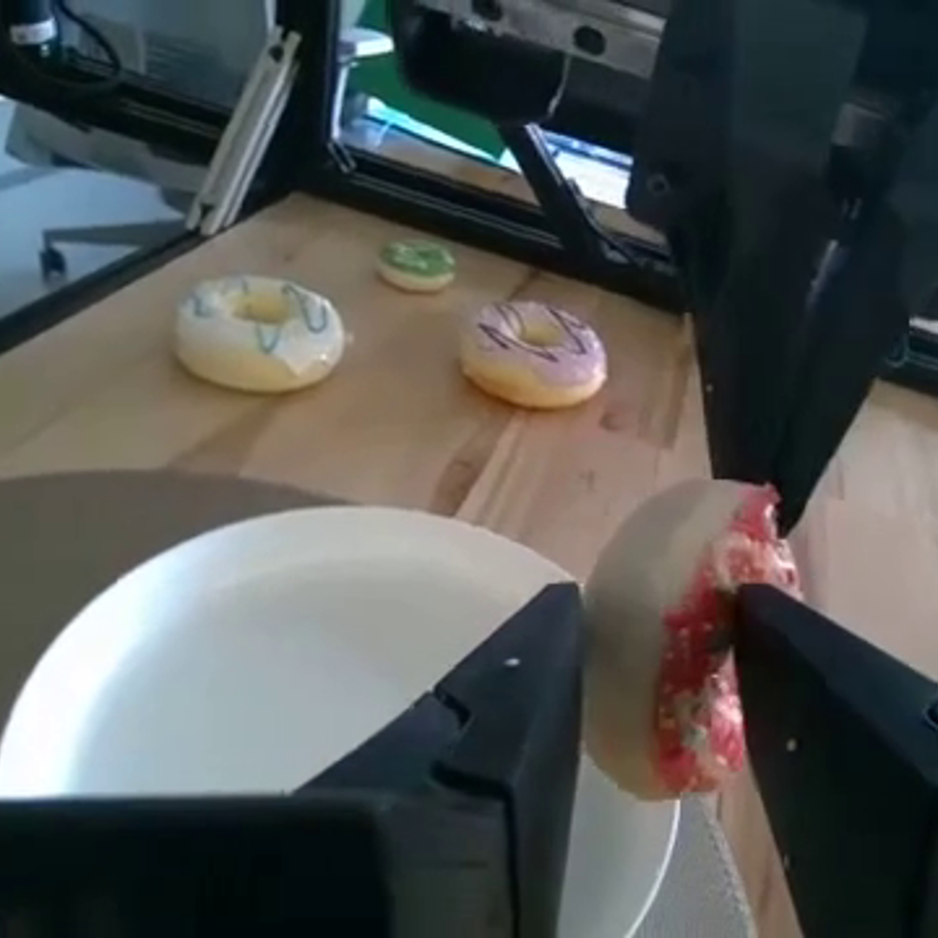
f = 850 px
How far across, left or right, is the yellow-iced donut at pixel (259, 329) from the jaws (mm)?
Should be 173 mm to the left.
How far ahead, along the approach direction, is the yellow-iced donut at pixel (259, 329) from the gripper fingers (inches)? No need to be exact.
12 in from the fingertips.
